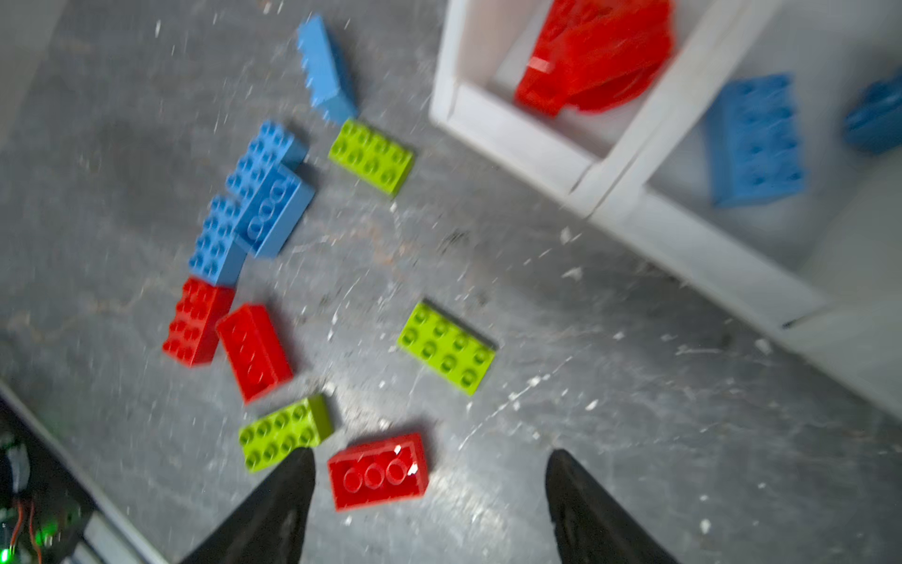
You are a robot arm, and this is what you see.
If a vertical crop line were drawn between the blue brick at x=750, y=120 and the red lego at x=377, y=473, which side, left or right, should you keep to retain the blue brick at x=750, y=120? right
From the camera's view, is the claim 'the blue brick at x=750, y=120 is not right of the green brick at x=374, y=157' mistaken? yes
